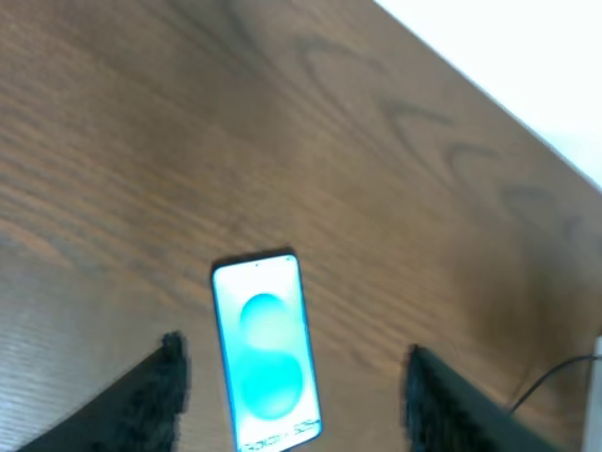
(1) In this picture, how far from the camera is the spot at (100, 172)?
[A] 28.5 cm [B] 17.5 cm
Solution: A
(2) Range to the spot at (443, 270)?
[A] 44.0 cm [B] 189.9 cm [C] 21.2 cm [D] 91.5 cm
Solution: A
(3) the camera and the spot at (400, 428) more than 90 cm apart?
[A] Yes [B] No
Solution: B
